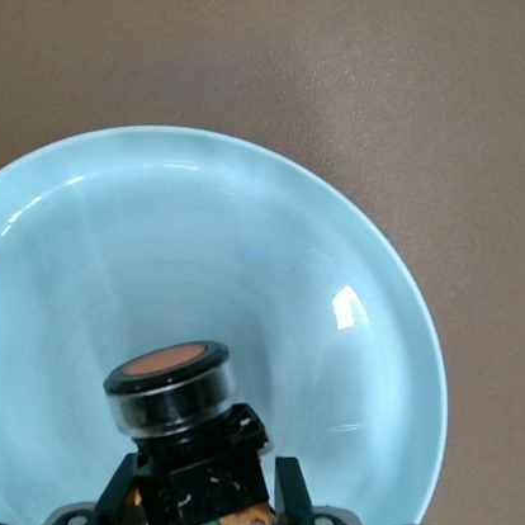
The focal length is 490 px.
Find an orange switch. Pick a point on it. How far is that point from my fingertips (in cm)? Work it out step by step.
Where the fingertips would meet: pixel (215, 485), depth: about 16.4 cm
Orange switch: pixel (184, 419), depth: about 12.5 cm
Forward = object depth - fingertip depth = 12.5 - 16.4 = -3.9 cm
Right of the fingertips: about -0.5 cm
Down from the fingertips: about -3.1 cm
Total distance = sqrt(forward^2 + right^2 + down^2) = sqrt((-3.9)^2 + (-0.5)^2 + (-3.1)^2) = 5.0 cm
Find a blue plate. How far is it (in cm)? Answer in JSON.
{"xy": [29, 292], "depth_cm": 16.6}
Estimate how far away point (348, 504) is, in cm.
17.2
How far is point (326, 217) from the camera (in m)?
0.15
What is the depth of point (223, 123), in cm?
15.8
